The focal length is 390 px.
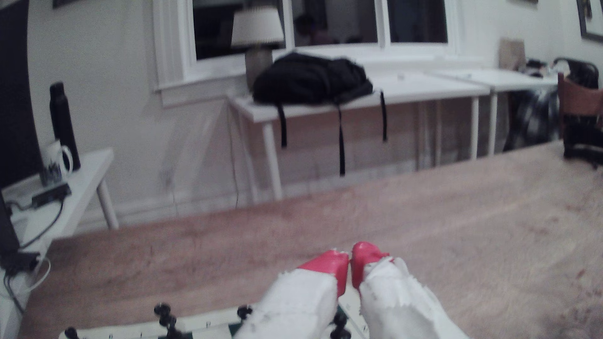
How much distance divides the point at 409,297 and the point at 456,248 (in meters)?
0.38

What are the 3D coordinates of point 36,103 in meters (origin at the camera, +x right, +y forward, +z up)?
(-1.551, 1.528, 0.413)

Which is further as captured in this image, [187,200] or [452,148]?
[452,148]

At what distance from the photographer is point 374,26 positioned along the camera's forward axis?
6.645 ft

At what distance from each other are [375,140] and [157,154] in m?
1.24

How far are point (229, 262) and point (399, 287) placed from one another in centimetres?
38.0

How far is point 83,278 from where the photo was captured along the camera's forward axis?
0.40 meters

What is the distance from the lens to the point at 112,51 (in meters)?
1.62

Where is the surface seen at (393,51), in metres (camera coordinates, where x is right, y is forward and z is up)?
(0.441, 2.093, 0.729)

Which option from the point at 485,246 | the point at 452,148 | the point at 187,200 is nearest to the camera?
the point at 485,246

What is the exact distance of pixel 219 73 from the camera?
6.021 feet

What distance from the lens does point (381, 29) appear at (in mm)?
2027

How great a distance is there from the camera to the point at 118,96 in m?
1.71

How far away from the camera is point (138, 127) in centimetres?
179.5

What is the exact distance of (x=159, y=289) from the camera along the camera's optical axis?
15.47 inches

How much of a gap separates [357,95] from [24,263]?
124.2 cm

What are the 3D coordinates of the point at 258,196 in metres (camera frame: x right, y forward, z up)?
(-0.318, 2.117, -0.104)

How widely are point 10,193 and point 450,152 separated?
244.1 cm

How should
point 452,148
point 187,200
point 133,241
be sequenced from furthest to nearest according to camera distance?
point 452,148
point 187,200
point 133,241

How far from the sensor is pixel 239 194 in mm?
2091

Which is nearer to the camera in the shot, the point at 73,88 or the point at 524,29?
the point at 73,88

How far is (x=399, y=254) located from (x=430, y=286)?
70mm

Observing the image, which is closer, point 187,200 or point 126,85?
point 126,85
